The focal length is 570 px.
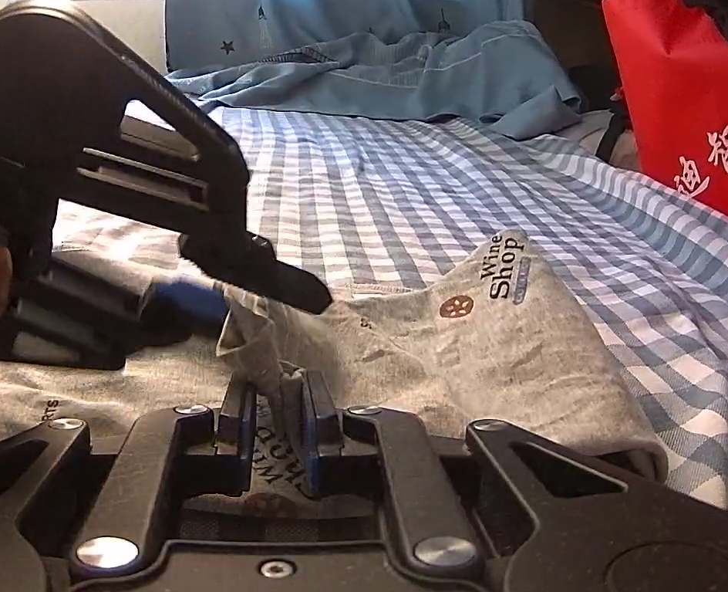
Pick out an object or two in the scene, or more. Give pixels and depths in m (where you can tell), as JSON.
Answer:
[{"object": "crumpled blue cloth", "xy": [393, 79], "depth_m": 1.187}, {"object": "blue-and-white checked bedsheet", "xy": [426, 184]}, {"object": "grey printed pants", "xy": [494, 333]}]

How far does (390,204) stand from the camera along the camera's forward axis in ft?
1.681

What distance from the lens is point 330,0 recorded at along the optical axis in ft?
4.377

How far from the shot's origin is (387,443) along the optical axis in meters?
0.088

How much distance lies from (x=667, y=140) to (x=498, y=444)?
56.2cm

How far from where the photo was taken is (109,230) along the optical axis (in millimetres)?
376

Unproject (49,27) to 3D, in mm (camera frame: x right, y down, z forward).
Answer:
(-71, -61, 107)

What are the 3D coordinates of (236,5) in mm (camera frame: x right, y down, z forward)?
(-309, -739, 1311)

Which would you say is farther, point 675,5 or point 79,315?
point 675,5

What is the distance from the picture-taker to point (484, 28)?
1181 mm

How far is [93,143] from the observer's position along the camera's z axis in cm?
13.0

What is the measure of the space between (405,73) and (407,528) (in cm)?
126.4

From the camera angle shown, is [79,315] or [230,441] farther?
[79,315]

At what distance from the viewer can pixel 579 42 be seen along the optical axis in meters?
1.364

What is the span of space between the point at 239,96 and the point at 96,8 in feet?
2.024

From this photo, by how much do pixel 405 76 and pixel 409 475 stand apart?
123.6 cm

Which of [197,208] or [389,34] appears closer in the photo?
[197,208]

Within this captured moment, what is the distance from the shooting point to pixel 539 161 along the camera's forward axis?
775 millimetres
